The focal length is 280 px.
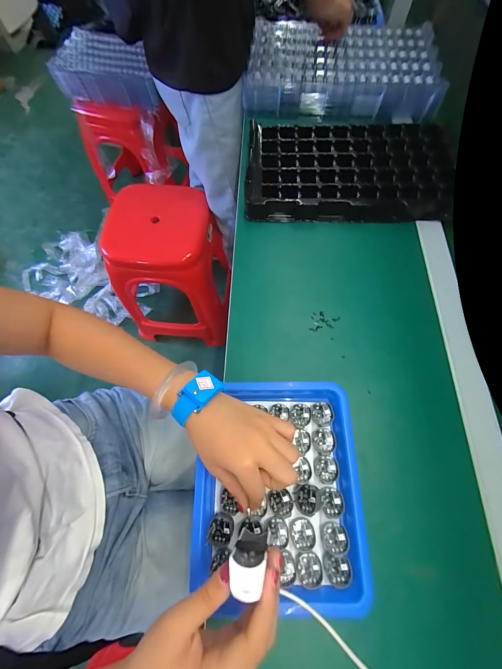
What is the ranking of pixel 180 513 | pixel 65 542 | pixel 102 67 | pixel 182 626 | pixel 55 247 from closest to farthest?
pixel 182 626 < pixel 65 542 < pixel 180 513 < pixel 102 67 < pixel 55 247

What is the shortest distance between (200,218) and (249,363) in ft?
1.924

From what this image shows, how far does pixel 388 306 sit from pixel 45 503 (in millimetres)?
498

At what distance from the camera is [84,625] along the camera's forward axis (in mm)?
338

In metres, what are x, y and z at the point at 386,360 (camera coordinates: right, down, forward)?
(0.180, 0.035, 0.366)

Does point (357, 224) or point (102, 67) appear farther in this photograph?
point (102, 67)

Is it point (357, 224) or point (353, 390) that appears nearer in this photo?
point (353, 390)

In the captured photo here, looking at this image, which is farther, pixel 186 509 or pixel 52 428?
pixel 186 509

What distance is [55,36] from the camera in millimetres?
1642

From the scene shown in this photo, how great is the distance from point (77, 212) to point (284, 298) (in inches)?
56.11

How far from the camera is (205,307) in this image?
94.5 centimetres

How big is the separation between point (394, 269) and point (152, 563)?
21.78 inches

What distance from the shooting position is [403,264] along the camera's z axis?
0.446 m

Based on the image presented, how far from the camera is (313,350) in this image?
0.378m

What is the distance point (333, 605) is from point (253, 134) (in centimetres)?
67.9

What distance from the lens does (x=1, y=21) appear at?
147.4 centimetres

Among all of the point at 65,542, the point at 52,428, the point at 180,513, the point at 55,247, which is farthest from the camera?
the point at 55,247

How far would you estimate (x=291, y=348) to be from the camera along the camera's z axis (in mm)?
386

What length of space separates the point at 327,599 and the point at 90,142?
1.434 metres

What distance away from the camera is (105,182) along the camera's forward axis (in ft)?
3.761

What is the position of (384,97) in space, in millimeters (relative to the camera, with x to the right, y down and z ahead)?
(248, -441, 512)

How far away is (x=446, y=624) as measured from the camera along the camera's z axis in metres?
0.267

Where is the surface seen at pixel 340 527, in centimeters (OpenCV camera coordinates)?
(9.3, 20.2, 28.9)
